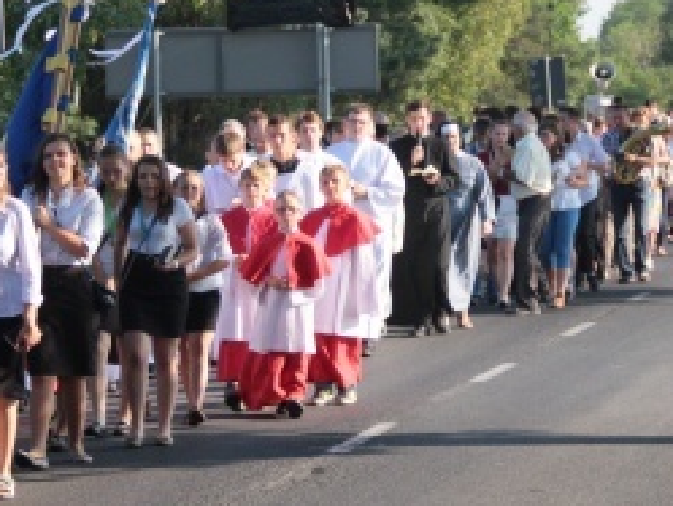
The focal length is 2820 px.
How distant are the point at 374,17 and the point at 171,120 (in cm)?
1082

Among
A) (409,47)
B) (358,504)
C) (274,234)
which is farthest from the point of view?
(409,47)

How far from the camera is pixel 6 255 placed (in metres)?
14.8

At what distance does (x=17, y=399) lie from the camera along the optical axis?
14.8m

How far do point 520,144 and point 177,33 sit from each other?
17.9 ft

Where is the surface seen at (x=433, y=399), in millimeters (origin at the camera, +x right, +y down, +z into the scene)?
(669, 1005, 19502)

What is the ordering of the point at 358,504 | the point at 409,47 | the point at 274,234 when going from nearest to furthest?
1. the point at 358,504
2. the point at 274,234
3. the point at 409,47

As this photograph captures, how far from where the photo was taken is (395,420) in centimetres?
1808

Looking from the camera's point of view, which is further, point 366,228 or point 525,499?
point 366,228

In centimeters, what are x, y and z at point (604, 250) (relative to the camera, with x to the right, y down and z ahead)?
(319, -3, 3378)

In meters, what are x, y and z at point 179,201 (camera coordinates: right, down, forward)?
(-0.97, -0.32, 17.47)

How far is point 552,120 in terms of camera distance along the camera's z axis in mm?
30922

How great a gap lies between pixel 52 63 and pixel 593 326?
7944mm

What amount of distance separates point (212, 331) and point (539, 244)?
41.1 feet

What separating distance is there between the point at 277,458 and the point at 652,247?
22.6 metres

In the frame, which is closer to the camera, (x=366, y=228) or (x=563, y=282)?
(x=366, y=228)

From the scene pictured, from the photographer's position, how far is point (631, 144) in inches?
1330

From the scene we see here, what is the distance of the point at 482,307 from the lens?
99.3 feet

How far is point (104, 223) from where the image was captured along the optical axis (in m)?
17.7

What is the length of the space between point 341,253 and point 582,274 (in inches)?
535

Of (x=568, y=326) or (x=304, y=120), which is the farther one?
(x=568, y=326)

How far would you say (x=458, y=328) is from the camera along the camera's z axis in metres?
26.9

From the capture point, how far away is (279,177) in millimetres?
21057
